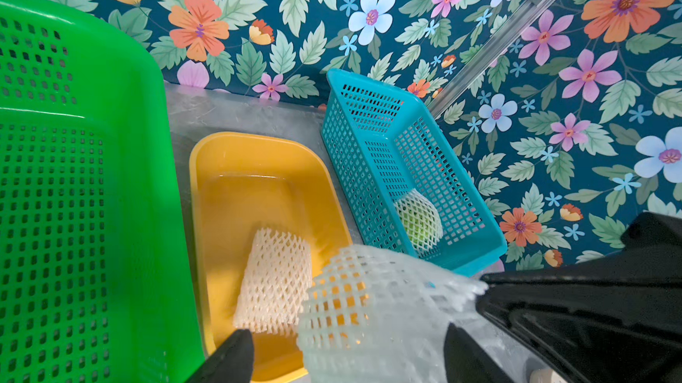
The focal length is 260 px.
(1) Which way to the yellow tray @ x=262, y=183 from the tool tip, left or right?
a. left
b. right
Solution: a. left
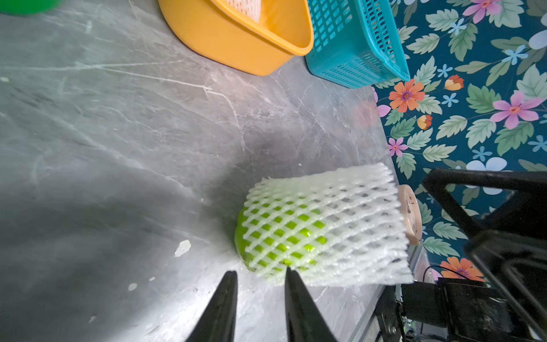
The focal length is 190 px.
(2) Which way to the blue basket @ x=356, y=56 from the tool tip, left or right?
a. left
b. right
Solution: b. right
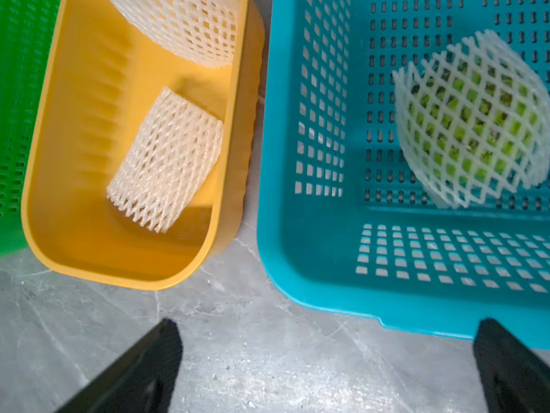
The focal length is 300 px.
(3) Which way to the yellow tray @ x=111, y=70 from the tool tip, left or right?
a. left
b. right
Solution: a. left
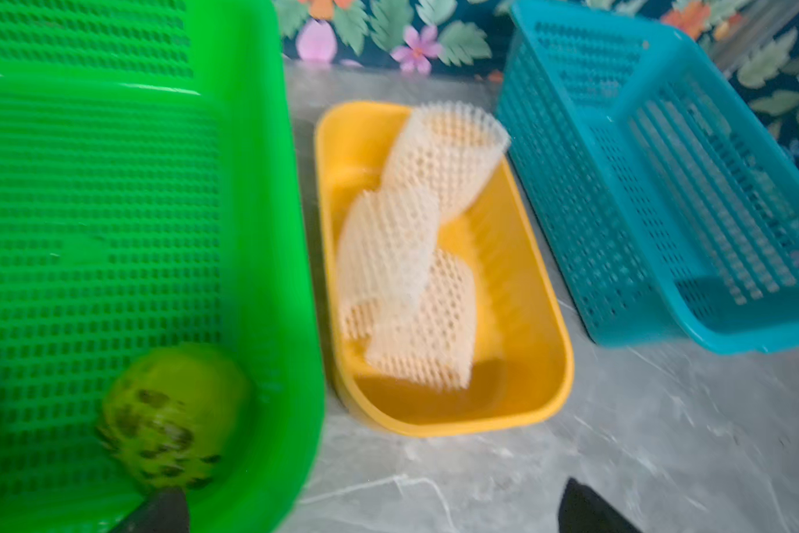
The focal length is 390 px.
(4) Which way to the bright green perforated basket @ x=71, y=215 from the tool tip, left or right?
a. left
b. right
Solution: a. left
